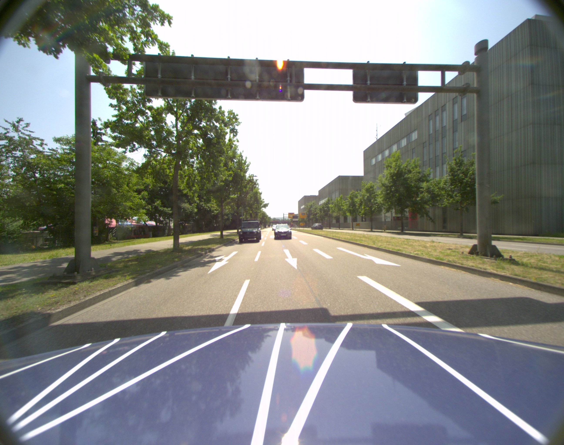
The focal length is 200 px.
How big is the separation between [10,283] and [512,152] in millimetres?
39581

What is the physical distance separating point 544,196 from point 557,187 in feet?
6.19

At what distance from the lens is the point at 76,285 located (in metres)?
5.17

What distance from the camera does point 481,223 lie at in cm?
632

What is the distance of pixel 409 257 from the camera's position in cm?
786

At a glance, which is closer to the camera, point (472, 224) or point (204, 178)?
point (204, 178)

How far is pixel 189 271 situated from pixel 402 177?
3154 cm

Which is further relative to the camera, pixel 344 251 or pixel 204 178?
pixel 204 178

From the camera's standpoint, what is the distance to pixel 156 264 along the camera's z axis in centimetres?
812

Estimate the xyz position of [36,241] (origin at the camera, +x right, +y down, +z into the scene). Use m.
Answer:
(-22.48, 1.52, 18.07)

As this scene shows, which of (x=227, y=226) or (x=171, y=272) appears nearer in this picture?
(x=171, y=272)

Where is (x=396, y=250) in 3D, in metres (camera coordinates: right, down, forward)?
(5.48, 1.23, 9.57)

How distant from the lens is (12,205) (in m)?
14.5

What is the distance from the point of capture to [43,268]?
24.1ft

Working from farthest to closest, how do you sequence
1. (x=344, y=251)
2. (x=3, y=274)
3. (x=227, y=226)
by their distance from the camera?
(x=227, y=226) → (x=344, y=251) → (x=3, y=274)

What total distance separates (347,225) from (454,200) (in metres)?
50.0

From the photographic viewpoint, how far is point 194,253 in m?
10.9

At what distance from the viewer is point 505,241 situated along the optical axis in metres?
16.5

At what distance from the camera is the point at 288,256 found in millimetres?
9836

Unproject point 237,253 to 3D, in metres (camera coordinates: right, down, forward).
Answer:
(-2.67, 1.68, 11.46)

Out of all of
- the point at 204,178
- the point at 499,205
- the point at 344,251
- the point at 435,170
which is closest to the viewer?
the point at 344,251

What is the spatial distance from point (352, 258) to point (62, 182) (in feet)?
84.5

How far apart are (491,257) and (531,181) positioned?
84.4ft
